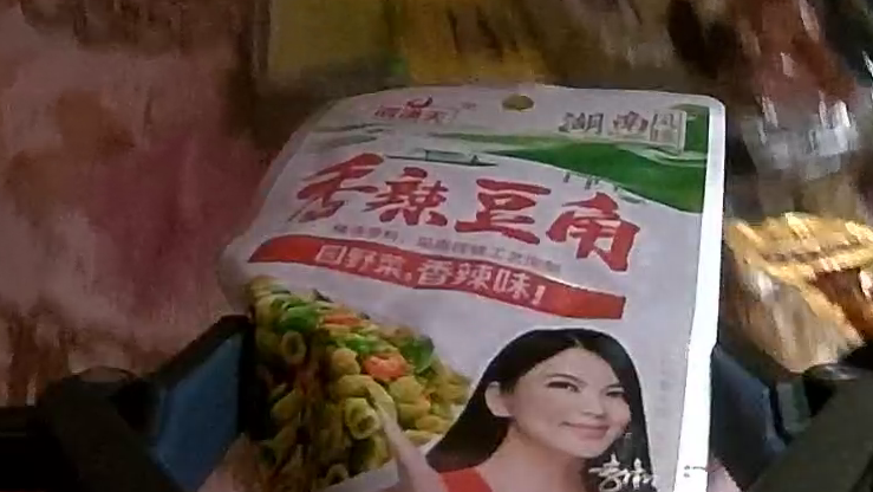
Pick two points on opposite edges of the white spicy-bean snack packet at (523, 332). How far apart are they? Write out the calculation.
Physical size: about 7.4 cm
Endpoints: (252, 317), (712, 343)
Apparent size = sqrt((712 - 252)^2 + (343 - 317)^2) = 461 px
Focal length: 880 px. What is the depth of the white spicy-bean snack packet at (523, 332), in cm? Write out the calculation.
Depth = focal length * physical size / apparent size = 880 * 7.4 / 461 = 14.1 cm
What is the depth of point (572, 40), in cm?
36.1
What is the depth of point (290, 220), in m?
0.16
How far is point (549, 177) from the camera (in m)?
0.16
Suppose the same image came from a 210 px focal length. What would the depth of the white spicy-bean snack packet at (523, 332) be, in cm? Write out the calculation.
Depth = focal length * physical size / apparent size = 210 * 7.4 / 461 = 3.4 cm
